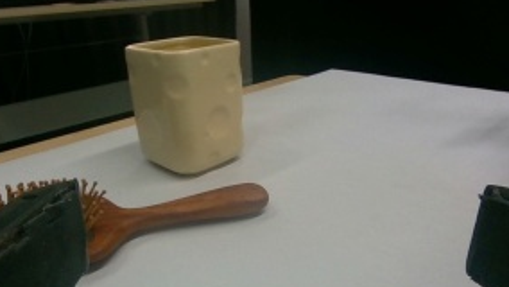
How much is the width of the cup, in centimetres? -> About 10.0 cm, judging by the image.
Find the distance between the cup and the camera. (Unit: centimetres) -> The camera is 30.9 cm from the cup.
